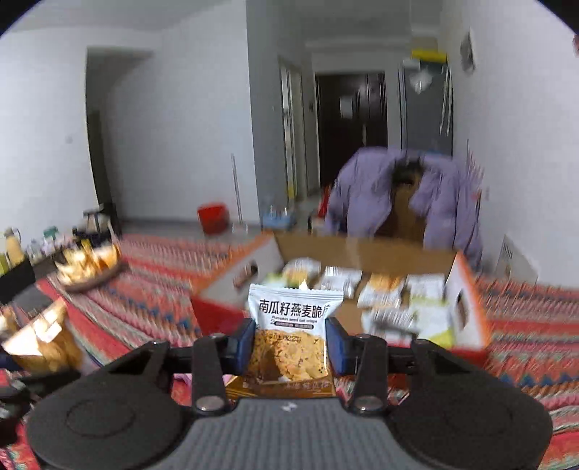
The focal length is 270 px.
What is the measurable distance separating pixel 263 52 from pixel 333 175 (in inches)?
101.62

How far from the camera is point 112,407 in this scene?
0.045 meters

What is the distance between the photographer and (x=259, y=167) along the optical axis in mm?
2740

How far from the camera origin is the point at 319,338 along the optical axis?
126 mm

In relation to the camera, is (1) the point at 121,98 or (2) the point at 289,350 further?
(1) the point at 121,98

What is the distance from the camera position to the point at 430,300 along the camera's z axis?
34.9 cm

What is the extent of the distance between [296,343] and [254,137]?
2.789 meters

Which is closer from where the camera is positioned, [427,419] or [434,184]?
[427,419]

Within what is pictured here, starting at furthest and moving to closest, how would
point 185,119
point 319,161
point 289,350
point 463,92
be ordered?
1. point 319,161
2. point 185,119
3. point 463,92
4. point 289,350

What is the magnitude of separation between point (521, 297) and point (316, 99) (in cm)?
465.7

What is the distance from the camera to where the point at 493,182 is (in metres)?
1.215

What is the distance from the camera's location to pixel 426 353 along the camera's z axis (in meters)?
0.080

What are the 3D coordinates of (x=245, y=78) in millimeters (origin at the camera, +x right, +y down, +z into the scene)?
(-464, -1835, 2223)

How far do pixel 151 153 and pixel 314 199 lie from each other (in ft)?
8.213

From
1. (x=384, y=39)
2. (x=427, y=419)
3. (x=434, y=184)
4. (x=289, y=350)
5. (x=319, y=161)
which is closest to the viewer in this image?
(x=427, y=419)

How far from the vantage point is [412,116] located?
2.247 m

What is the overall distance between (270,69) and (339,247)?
3.082 metres

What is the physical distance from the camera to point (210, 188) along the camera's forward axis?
293.7 centimetres

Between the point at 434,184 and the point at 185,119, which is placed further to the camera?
the point at 185,119

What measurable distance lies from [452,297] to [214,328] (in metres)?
0.334

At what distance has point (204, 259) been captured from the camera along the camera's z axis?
1.833ft

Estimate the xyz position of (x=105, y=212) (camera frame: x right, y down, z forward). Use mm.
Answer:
(-1660, -430, 1955)

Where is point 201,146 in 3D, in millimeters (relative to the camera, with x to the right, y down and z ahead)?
(-1017, -1297, 2729)
